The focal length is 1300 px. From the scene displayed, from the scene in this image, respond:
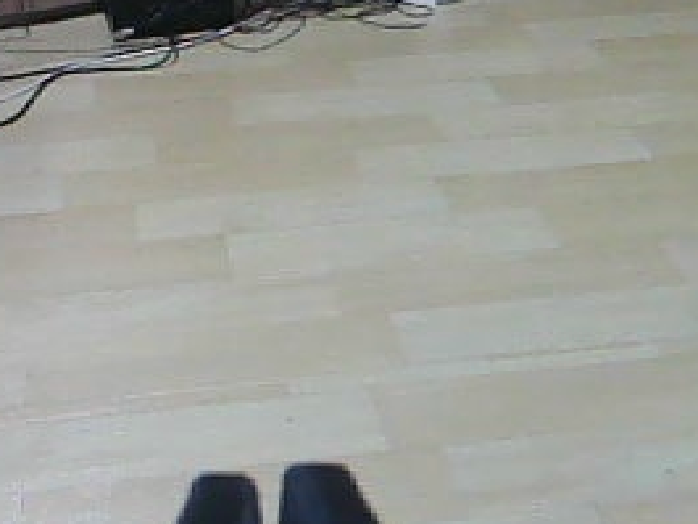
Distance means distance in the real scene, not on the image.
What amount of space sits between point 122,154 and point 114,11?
0.521 meters

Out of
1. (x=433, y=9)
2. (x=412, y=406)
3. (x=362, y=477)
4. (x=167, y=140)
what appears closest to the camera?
(x=362, y=477)

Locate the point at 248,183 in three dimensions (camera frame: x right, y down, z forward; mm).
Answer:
(-161, -127, 2091)

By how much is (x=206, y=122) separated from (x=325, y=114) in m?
0.211

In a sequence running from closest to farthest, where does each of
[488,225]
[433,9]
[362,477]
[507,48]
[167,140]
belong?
[362,477]
[488,225]
[167,140]
[507,48]
[433,9]

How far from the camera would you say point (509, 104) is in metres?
2.340

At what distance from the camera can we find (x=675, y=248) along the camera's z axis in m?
1.910

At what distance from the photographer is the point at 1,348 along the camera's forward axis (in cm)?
169.9

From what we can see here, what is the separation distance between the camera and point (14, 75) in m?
2.480

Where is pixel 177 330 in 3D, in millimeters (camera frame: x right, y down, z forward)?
(-229, 93, 1734)

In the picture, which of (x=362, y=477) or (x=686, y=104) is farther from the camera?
(x=686, y=104)

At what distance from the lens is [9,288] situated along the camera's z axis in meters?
1.828

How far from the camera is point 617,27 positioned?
2632 millimetres

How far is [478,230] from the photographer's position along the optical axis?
195.9 centimetres

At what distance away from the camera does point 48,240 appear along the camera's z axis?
1.937 m

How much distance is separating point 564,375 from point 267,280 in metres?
0.443

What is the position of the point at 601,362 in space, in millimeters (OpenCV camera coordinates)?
(320, 127, 1673)

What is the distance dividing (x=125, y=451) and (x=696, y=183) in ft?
3.410

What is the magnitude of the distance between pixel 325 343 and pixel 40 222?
550mm

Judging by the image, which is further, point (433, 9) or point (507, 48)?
point (433, 9)

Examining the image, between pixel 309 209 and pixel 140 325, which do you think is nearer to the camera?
pixel 140 325

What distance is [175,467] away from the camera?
4.920 ft

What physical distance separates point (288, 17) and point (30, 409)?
53.27 inches
